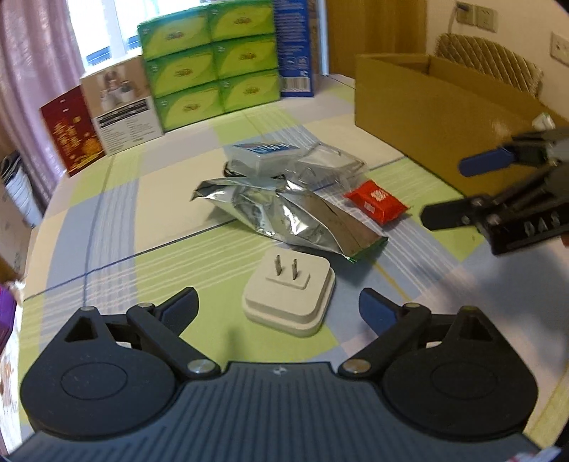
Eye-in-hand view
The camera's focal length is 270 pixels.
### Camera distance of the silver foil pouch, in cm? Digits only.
21.7

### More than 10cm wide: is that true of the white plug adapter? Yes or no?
No.

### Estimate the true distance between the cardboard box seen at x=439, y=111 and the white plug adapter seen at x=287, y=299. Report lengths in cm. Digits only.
27.9

